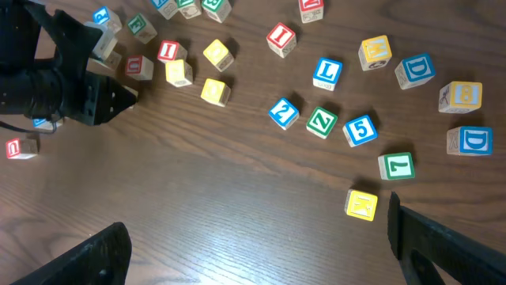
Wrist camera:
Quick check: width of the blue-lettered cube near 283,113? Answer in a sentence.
The blue-lettered cube near 283,113 is roughly 3.3 cm across.
